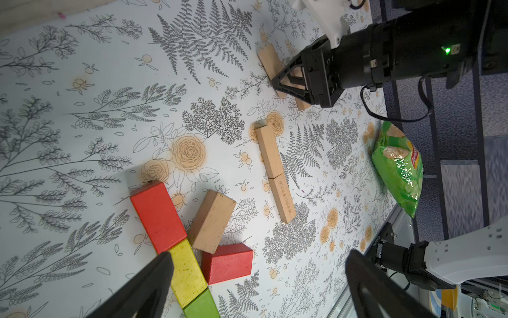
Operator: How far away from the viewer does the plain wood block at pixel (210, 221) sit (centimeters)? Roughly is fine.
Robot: 20 cm.
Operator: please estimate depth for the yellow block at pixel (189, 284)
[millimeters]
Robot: 183 mm.
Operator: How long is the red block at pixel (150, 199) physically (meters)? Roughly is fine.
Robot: 0.06 m.
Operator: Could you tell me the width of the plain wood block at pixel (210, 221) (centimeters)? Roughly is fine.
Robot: 4 cm.
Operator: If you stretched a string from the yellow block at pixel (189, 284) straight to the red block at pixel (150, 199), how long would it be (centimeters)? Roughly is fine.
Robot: 9 cm.
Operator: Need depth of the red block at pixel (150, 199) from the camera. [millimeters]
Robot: 166 mm.
